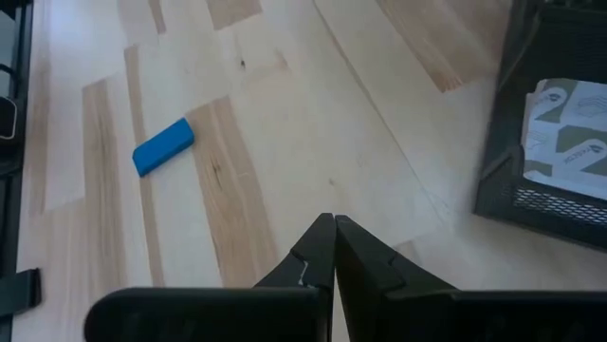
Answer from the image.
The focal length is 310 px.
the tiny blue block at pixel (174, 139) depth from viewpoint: 225 mm
